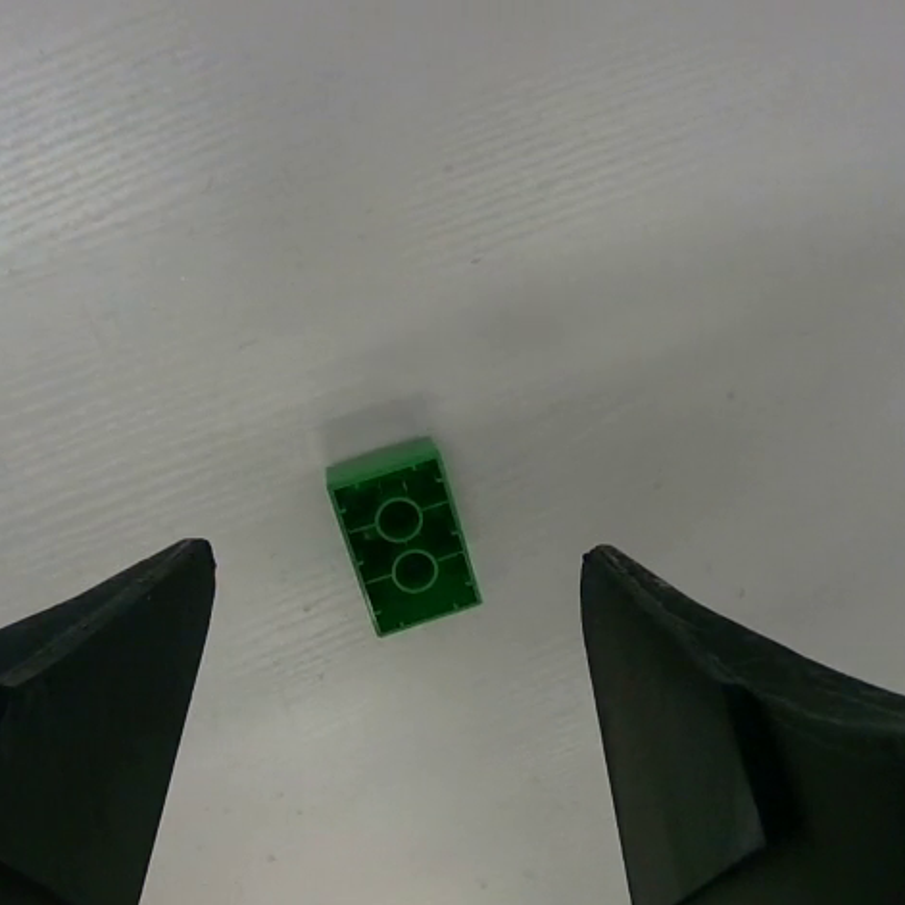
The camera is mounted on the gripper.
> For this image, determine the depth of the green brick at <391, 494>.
Approximately 8.1 in.
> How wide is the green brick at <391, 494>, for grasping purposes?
Approximately 1.2 in.
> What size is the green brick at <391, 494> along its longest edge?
Approximately 2.0 in.
